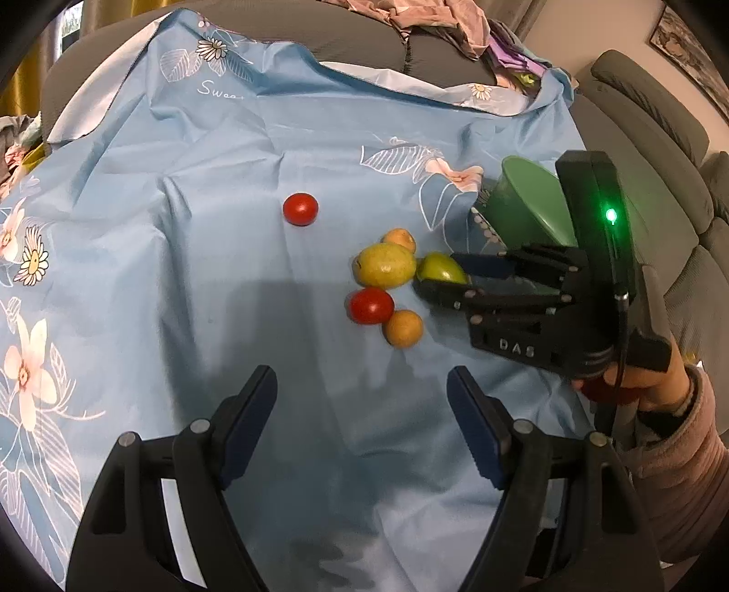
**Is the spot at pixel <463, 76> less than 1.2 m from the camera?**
Yes.

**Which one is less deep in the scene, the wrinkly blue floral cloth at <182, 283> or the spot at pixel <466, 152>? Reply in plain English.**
Depth-wise, of the wrinkly blue floral cloth at <182, 283> and the spot at pixel <466, 152>, the nearer is the wrinkly blue floral cloth at <182, 283>.

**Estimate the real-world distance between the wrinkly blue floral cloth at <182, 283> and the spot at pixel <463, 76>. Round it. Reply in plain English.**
The Euclidean distance from the wrinkly blue floral cloth at <182, 283> to the spot at pixel <463, 76> measures 0.69 m.

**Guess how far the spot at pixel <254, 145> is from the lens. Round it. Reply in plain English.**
The image puts the spot at pixel <254, 145> at a depth of 0.22 m.

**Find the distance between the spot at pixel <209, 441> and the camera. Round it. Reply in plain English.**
The distance from the camera to the spot at pixel <209, 441> is 0.06 m.

